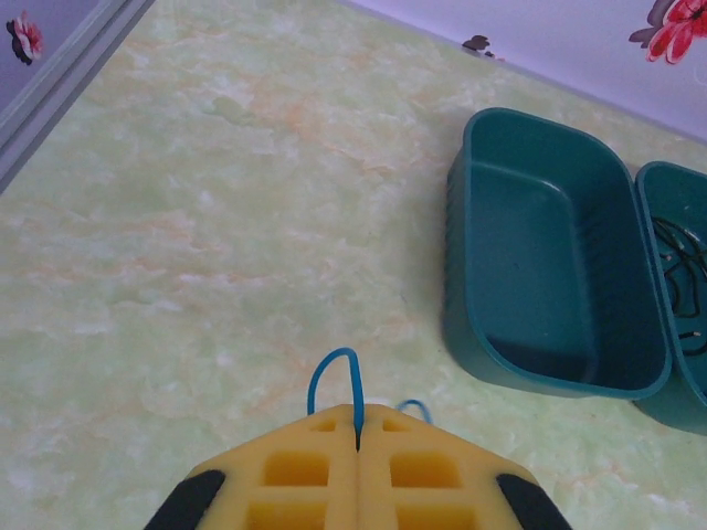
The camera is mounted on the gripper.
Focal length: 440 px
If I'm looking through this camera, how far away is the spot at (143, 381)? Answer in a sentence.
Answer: The camera is 0.278m from the spot at (143, 381).
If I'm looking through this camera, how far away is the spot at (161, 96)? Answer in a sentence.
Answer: The camera is 0.381m from the spot at (161, 96).
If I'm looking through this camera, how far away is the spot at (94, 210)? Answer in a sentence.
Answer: The camera is 0.320m from the spot at (94, 210).
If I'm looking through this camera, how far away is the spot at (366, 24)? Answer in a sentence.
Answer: The camera is 0.497m from the spot at (366, 24).
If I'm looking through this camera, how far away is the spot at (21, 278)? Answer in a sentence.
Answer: The camera is 0.287m from the spot at (21, 278).
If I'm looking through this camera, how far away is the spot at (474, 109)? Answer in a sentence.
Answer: The camera is 0.478m from the spot at (474, 109).
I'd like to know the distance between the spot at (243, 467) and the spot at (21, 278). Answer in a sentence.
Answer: They're about 0.303m apart.
